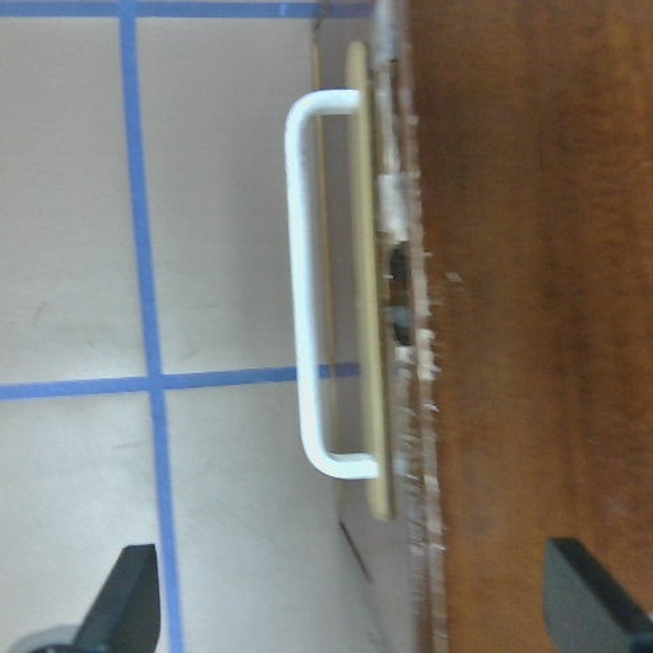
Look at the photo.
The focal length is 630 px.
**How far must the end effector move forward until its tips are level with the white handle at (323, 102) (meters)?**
Around 0.131 meters to go.

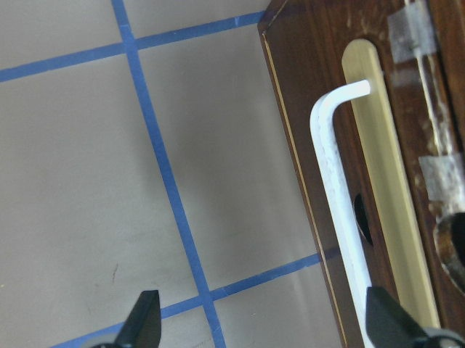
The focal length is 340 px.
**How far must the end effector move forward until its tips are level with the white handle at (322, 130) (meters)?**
Around 0.019 meters to go.

